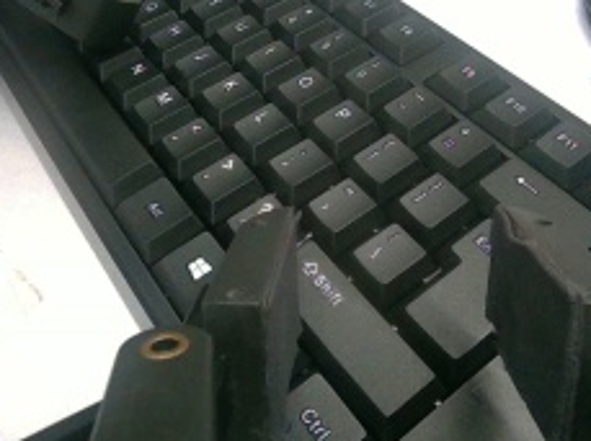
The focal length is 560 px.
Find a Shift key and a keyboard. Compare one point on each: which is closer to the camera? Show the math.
Shift key: pixel (375, 370), depth ≈ 12.0 cm
Keyboard: pixel (287, 94), depth ≈ 17.0 cm
Compare the depths: 12.0 < 17.0
Closer: Shift key
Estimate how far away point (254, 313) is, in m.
0.071
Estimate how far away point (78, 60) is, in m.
0.192
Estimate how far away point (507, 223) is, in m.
0.093
